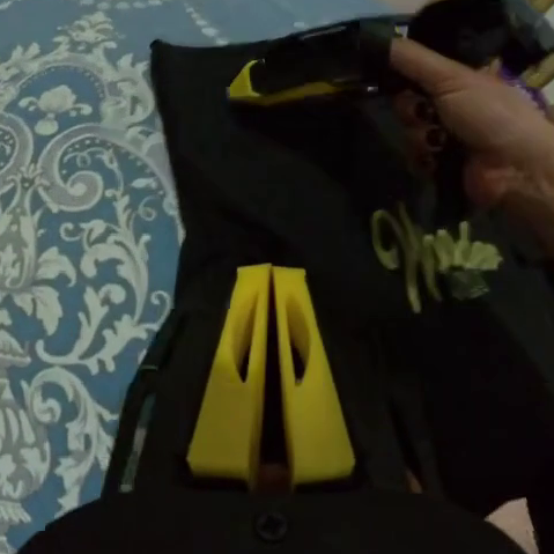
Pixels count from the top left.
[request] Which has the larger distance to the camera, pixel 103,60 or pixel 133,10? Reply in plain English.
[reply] Of pixel 103,60 and pixel 133,10, the more remote from the camera is pixel 133,10.
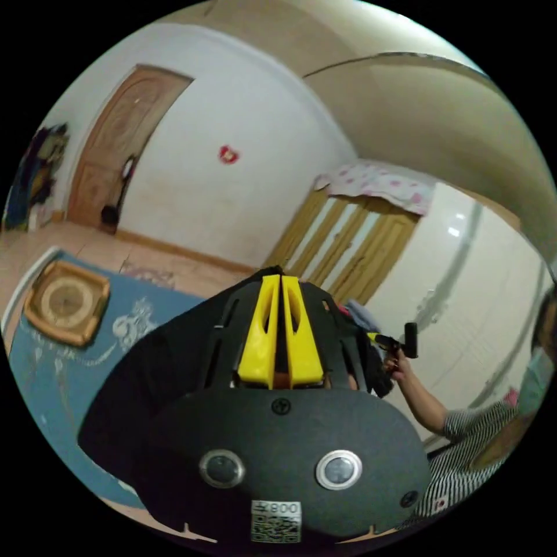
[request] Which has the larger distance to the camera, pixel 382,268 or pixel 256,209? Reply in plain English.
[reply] Of pixel 382,268 and pixel 256,209, the more remote from the camera is pixel 256,209.
